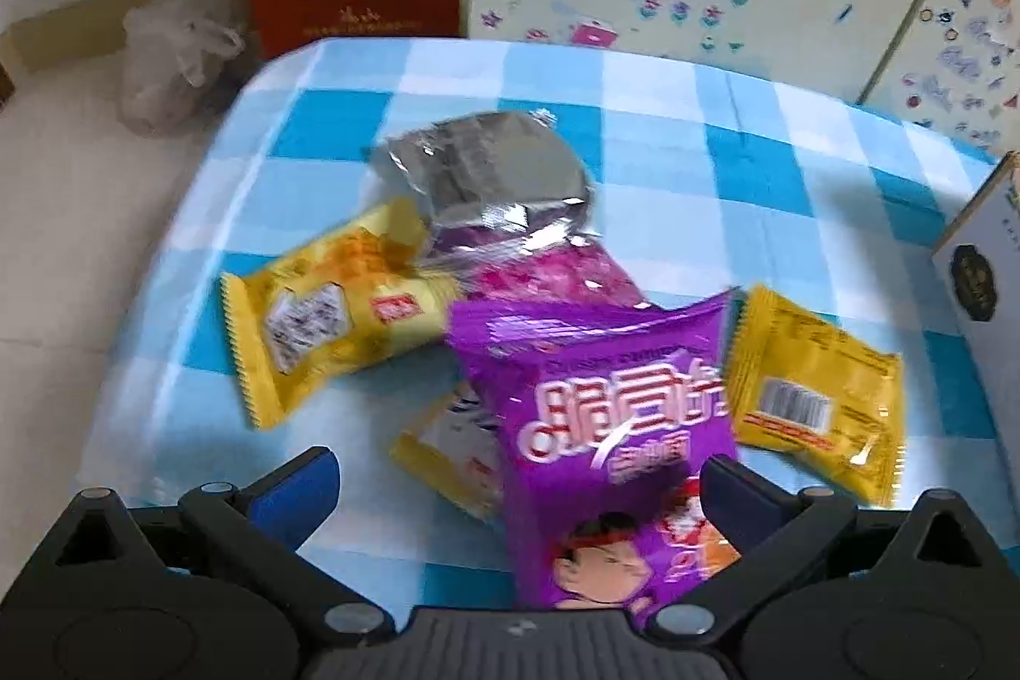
how wide is the silver packet at [498, 187], more than 1 inch? yep
Estimate the true distance between the purple noodle-snack packet at [607, 401] and the plastic bag at [184, 37]. Measure in inches. A rough figure will do. roughly 26 inches
What is the Euclidean distance between the silver packet at [498, 187] and the yellow packet at [808, 391]? Measure in inches. A rough figure will do. roughly 5 inches
I want to know how far the purple noodle-snack packet at [607, 401] is from the camera. Measure in inches. A rough figure will do. roughly 5 inches
distance from camera to the plastic bag at [184, 37]? Measure in inches. A rough figure will do. roughly 20 inches
